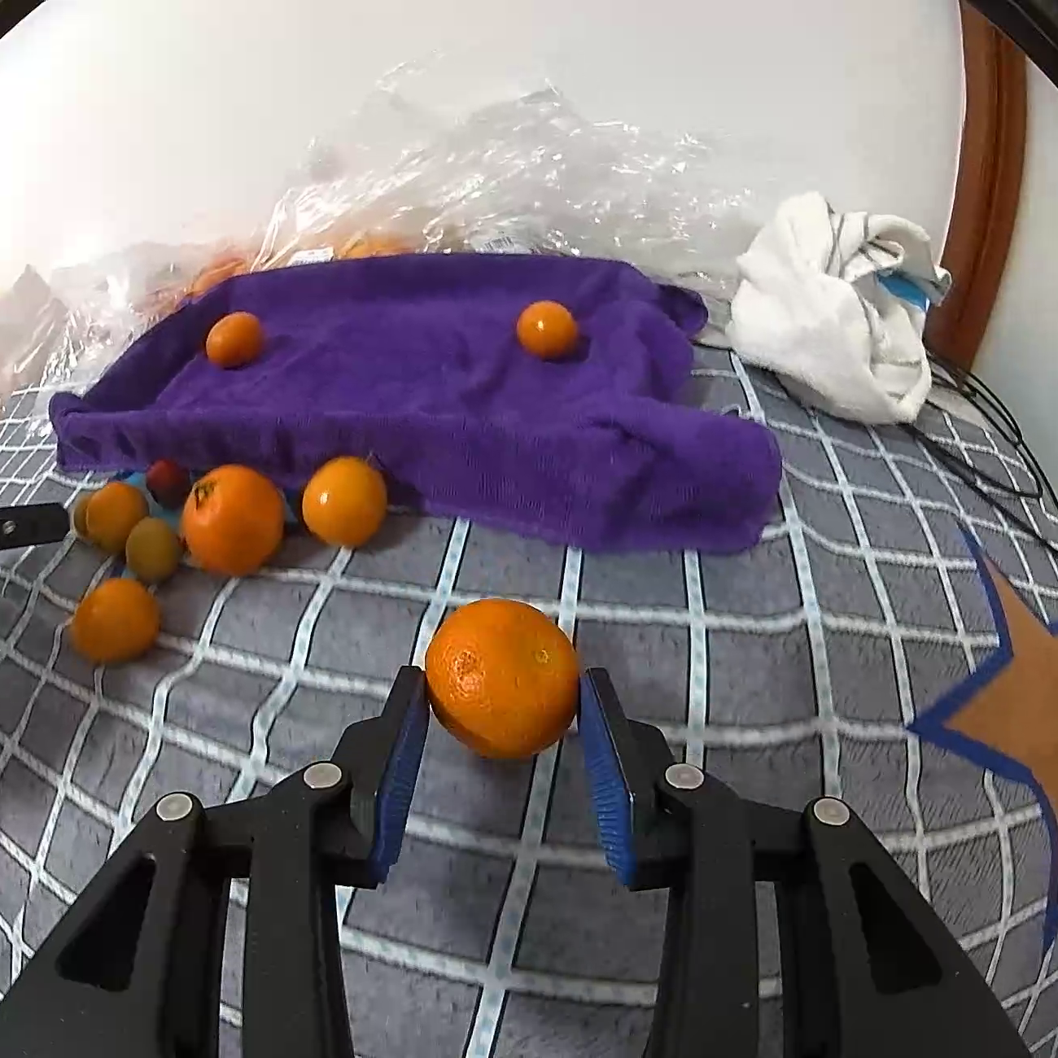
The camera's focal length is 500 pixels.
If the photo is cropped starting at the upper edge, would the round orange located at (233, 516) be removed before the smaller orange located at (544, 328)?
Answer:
No
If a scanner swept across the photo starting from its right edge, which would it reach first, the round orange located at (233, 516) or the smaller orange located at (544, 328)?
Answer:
The smaller orange
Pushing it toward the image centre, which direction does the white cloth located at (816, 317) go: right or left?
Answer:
Left
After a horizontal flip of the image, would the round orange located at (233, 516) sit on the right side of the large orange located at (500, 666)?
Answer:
Yes
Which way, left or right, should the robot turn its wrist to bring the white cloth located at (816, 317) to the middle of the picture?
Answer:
Right
